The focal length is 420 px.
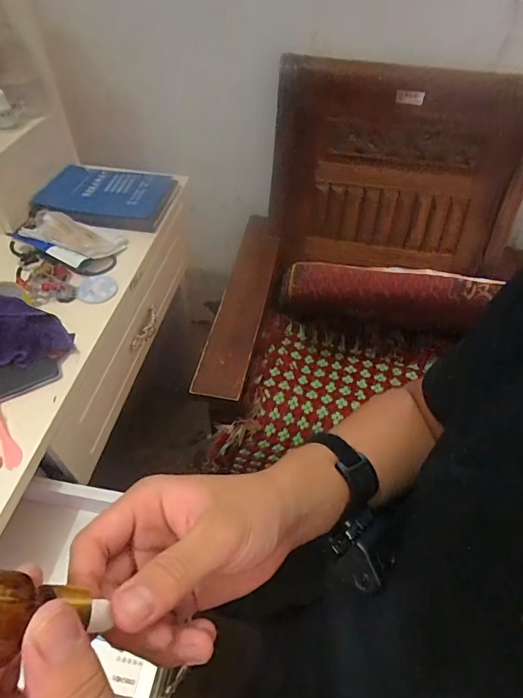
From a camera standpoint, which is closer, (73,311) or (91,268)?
(73,311)

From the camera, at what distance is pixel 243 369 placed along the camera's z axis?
84.4 centimetres

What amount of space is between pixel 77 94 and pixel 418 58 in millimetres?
808

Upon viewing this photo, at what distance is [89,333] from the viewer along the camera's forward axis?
62.6cm

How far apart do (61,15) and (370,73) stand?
0.614m

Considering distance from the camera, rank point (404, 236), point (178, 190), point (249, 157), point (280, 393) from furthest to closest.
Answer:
point (249, 157) → point (404, 236) → point (280, 393) → point (178, 190)

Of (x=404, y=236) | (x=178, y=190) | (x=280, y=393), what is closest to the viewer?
(x=178, y=190)

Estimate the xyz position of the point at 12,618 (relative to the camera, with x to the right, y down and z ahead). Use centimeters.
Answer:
(-8.0, 8.7, 13.5)

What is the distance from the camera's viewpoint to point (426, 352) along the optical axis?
1.007 metres

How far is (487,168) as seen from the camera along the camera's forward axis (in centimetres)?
103.4

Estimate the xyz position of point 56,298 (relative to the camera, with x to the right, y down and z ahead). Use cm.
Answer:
(-32.3, -8.0, 66.1)

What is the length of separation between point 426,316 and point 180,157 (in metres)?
0.847

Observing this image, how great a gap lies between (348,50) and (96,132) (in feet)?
2.304

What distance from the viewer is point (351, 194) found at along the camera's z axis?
3.338 ft

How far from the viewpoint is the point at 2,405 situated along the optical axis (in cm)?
53.2

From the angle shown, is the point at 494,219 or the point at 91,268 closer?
the point at 91,268

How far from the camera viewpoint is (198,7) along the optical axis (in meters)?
0.733

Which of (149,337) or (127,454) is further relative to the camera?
(127,454)

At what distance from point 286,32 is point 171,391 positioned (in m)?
0.976

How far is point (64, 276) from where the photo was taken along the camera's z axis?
678 millimetres

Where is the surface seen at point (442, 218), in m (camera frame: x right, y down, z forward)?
(0.485, -0.349, 1.122)

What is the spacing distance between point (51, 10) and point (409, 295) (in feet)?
2.851

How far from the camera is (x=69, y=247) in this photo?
2.263 ft
